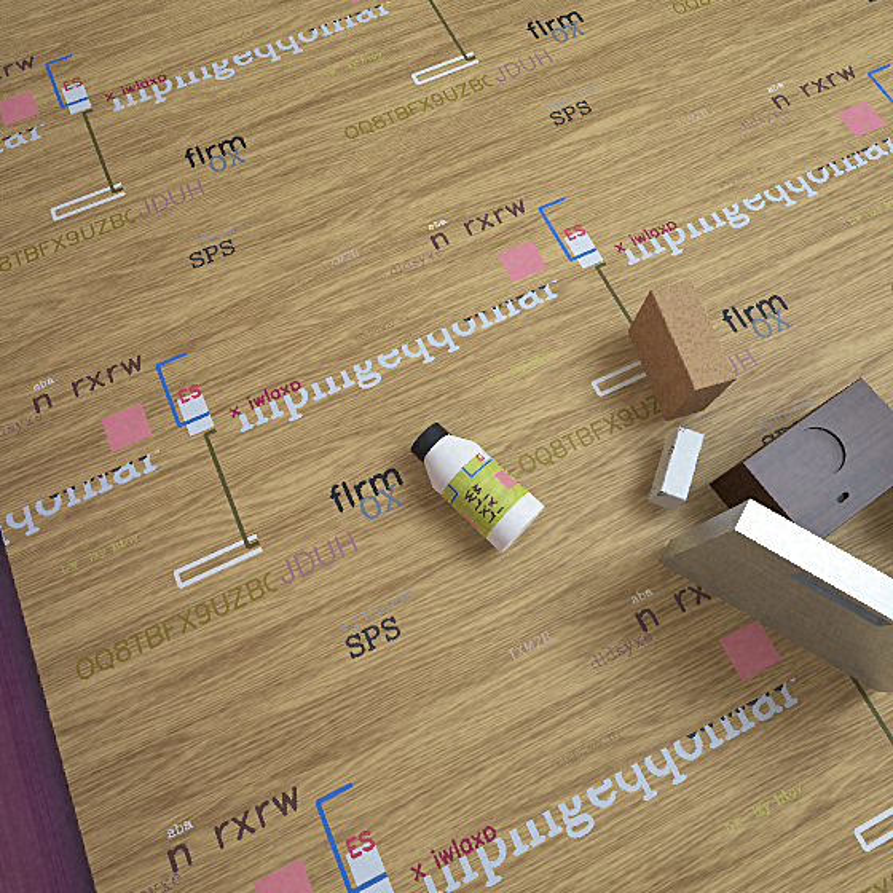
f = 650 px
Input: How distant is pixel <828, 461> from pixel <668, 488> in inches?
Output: 4
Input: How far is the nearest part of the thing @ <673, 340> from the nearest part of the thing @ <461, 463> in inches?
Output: 5
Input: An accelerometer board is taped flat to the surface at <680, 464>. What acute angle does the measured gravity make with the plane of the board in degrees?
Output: 90
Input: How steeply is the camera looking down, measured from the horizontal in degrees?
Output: 72
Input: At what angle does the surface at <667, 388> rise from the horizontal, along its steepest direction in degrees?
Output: 90
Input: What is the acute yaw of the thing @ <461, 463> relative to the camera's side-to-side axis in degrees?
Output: 45
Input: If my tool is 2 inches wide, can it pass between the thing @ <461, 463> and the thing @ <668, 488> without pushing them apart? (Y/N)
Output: Y
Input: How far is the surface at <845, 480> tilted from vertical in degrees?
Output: 89
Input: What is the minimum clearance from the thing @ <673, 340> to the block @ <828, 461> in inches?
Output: 2
